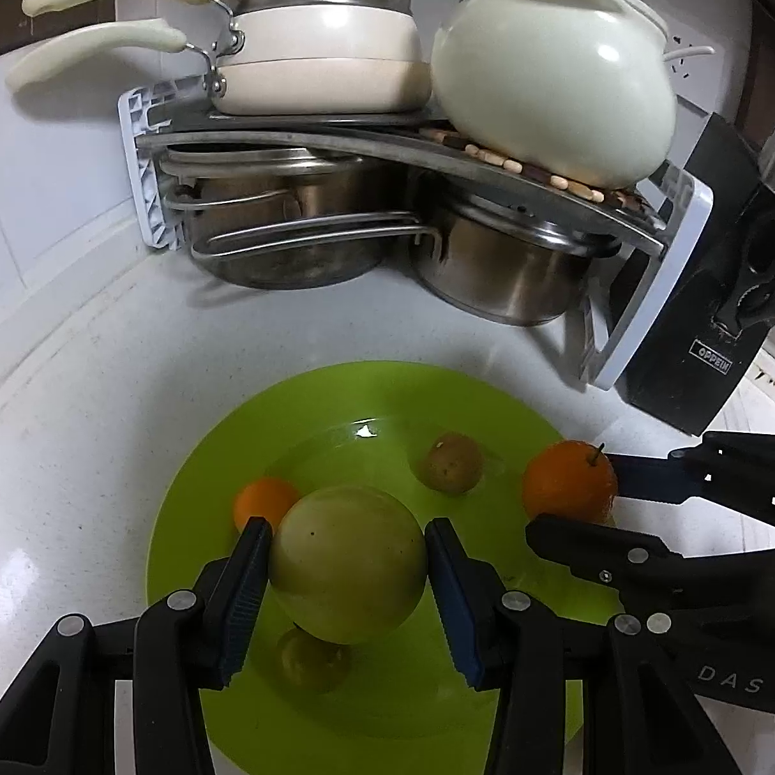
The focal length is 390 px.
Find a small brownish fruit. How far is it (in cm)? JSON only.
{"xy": [449, 462], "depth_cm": 17.5}
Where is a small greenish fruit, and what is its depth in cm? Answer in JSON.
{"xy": [311, 657], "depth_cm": 12.1}
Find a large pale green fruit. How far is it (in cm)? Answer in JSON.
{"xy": [345, 560], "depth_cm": 9.2}
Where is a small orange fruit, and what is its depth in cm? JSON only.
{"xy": [262, 496], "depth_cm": 15.3}
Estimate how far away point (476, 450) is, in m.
0.179
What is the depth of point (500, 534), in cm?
17.7
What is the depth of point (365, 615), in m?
0.091
